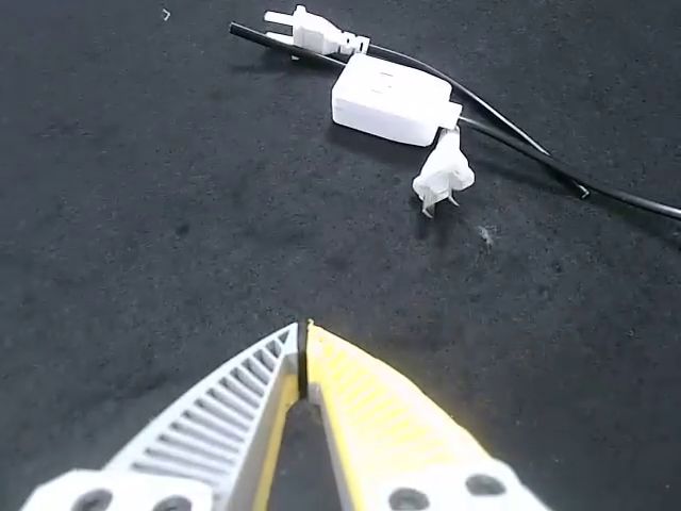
Question: What's the depth of the loose plug at pixel column 441, row 176 in this frame? I need it in meters.
Answer: 0.199 meters.

Question: Camera-to-surface at column 339, row 377 range? I need it in meters.
Answer: 0.103 meters.

Question: What is the depth value of the surface at column 310, row 240? I need it in meters.
Answer: 0.200 meters.

Question: The surface at column 260, row 193 further away than the surface at column 393, row 434?
Answer: Yes.

